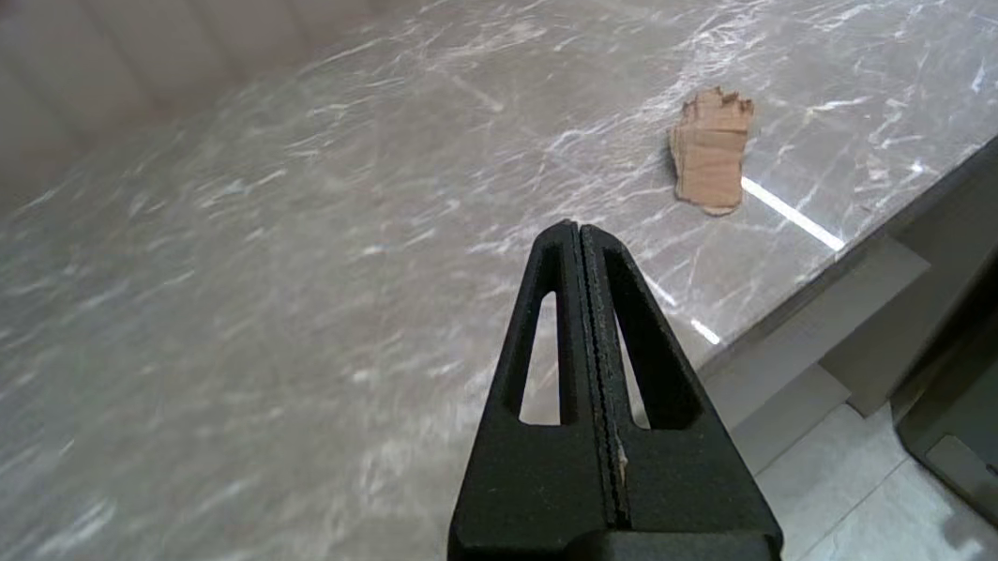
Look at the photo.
the scrap depth (from camera) (inches)	16.3
the scrap grasp width (inches)	2.0
